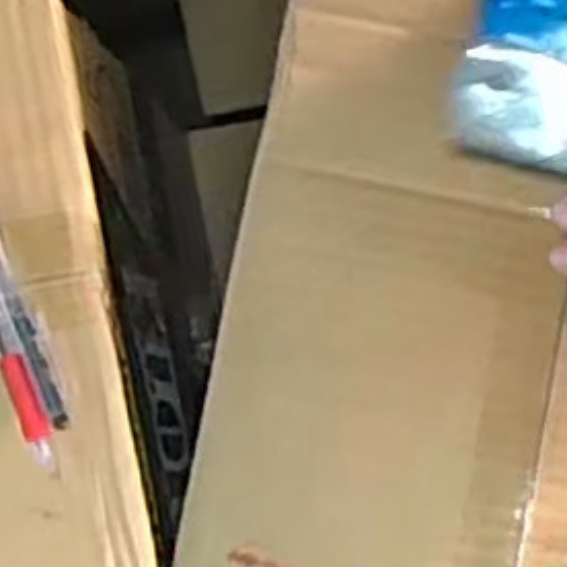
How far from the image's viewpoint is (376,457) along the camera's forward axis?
0.50 m

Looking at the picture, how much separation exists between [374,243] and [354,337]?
0.133 ft

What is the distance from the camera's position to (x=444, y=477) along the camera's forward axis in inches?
19.30

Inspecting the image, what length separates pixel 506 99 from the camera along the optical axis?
38.6 centimetres

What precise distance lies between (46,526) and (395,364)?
15.1cm

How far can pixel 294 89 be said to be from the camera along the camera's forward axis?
0.53 meters

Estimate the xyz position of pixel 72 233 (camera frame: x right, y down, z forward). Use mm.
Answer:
(-84, -20, 533)

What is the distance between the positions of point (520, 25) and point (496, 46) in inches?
0.40

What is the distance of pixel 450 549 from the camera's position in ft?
1.59

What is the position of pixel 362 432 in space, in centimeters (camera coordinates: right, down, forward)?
(3.1, 5.8, 50.0)

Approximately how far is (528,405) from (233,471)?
120 millimetres

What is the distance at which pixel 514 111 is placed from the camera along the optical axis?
385 mm

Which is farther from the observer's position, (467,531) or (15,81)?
(15,81)

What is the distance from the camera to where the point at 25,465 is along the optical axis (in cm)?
51.7

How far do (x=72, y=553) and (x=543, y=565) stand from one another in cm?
18.4

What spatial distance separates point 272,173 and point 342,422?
0.343 ft

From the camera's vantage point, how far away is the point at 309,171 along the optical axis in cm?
52.2

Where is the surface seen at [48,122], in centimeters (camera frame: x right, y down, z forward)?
(-9.5, -6.6, 53.8)

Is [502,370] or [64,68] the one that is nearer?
[502,370]

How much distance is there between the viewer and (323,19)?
0.53 m
